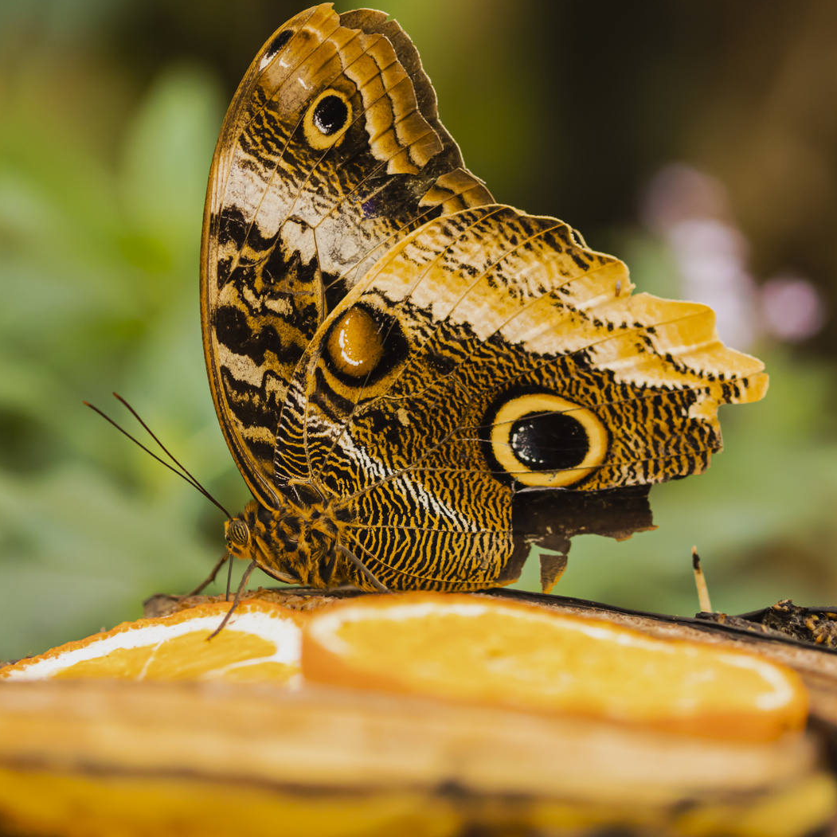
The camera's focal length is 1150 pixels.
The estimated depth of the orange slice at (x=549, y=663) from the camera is 15.7 cm.
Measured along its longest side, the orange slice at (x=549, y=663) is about 6.8 cm.
